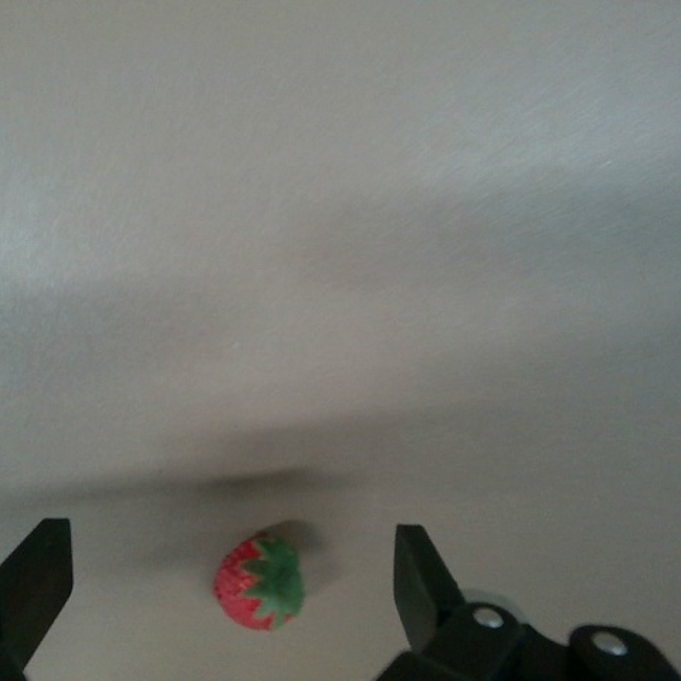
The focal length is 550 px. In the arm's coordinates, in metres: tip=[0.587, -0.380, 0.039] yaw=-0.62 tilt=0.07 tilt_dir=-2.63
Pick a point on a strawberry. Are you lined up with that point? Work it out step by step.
Strawberry: pixel (258, 588)
Going straight down, the gripper lands at: (244, 493)
Gap right in the image ≈ 0.006 m
Gap up in the image ≈ -0.027 m
Image right, in the arm's axes = (cos(yaw), sin(yaw)) = (cos(-0.62), sin(-0.62)) = (0.814, -0.581)
Image up, in the arm's axes = (-sin(yaw), cos(yaw)) = (0.581, 0.814)
Move = gap right × image right + gap up × image up = 0.006 × (0.814, -0.581) + (-0.027) × (0.581, 0.814) = (-0.011, -0.025) m
Goal = tip + move = (0.587, -0.380) + (-0.011, -0.025) = (0.576, -0.405) m
Distance to move = √((-0.011)² + (-0.025)²) = 0.027 m
Lined up (within 0.02 m)? 0.027 ≥ 0.02, so no
